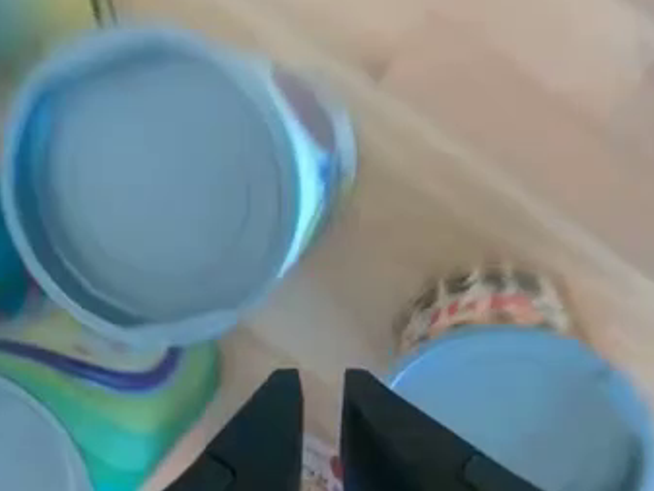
Q1. Find the real distance, not the image one, between point x=542, y=344 and point x=478, y=129.
A: 313 mm
B: 472 mm
C: 208 mm
A1. C: 208 mm

Q2. Need the camera-distance difference: point x=478, y=129 minus point x=309, y=429.
A: 104 mm
B: 206 mm
A2. A: 104 mm

Q3. I'd like the distance from the camera to point x=542, y=344.
A: 138 mm
B: 34 mm
C: 69 mm
D: 278 mm
A3. A: 138 mm

Q4. How far is point x=429, y=111 from where the picture was taken?
A: 714 mm
B: 1543 mm
C: 3335 mm
D: 331 mm
A4. D: 331 mm

